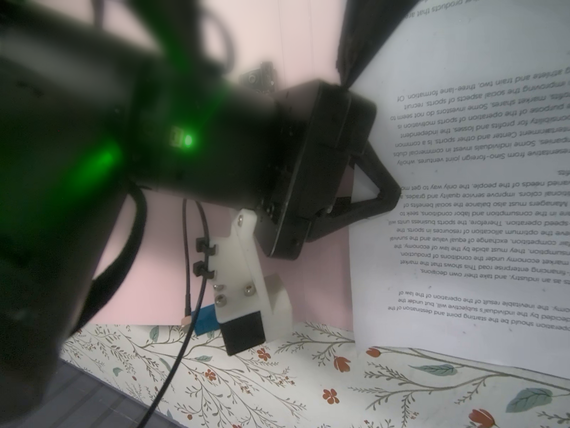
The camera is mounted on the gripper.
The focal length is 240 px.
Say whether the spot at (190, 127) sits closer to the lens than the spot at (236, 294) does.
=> yes
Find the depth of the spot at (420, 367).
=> around 199 millimeters
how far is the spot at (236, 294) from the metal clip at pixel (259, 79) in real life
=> around 144 millimeters
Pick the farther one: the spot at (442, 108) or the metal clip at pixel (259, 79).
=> the metal clip at pixel (259, 79)
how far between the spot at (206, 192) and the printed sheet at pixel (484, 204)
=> around 170 millimeters
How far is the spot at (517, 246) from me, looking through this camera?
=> around 159 millimeters
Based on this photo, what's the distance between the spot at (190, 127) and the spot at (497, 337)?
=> around 231 millimeters
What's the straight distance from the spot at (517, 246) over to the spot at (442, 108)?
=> around 94 millimeters
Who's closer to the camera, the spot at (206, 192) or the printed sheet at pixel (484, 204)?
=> the spot at (206, 192)
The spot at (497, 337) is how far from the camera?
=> around 175 millimeters
